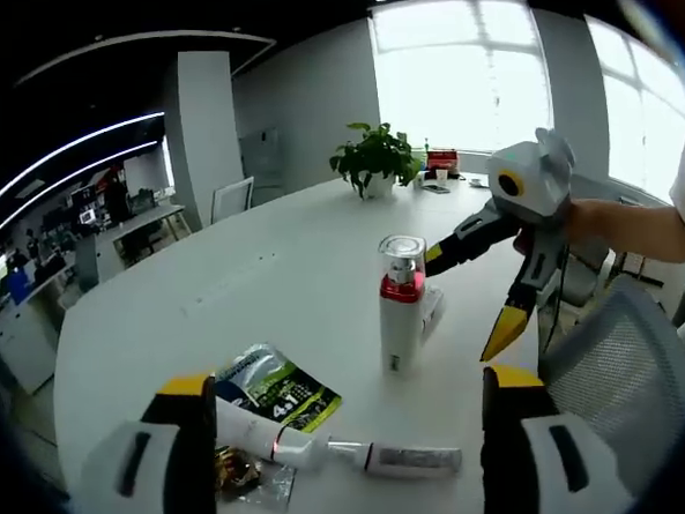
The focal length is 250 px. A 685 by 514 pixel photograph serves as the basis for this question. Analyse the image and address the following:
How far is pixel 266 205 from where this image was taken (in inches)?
47.25

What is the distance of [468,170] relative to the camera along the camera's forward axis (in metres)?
2.019

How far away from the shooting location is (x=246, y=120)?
10.160ft

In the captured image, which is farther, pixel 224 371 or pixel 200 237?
pixel 200 237

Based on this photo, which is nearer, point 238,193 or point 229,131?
point 238,193

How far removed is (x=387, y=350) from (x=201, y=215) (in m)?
2.804

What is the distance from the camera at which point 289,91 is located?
2.567 meters

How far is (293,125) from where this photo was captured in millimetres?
2755

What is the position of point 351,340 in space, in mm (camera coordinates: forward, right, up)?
(328, 13, -116)

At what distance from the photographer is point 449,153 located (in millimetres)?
1451

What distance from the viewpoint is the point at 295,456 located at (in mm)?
160

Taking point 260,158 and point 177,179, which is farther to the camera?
point 260,158

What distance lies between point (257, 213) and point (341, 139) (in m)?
1.890

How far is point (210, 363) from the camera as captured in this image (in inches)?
11.85

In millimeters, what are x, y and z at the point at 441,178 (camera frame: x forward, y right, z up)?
(1235, 553, 442)

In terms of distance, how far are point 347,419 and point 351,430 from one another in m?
0.014

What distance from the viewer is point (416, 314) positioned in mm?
215

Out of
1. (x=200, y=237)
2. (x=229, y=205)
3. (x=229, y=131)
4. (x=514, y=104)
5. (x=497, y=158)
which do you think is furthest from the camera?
(x=229, y=131)

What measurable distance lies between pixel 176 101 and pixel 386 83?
2332 mm

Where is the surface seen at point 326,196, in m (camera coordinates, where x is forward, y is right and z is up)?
(1.177, -0.080, 0.296)

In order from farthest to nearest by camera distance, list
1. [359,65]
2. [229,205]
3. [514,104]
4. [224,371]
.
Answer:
[359,65]
[514,104]
[229,205]
[224,371]

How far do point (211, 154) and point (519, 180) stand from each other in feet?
9.789

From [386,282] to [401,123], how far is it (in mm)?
2477
